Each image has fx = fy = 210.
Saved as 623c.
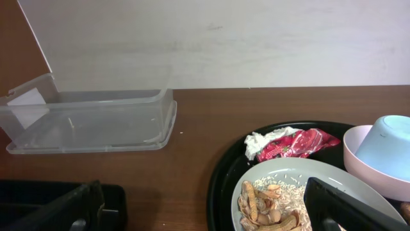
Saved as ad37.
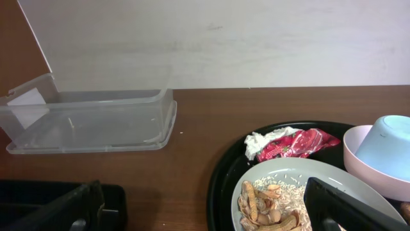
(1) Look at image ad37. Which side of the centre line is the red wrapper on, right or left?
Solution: right
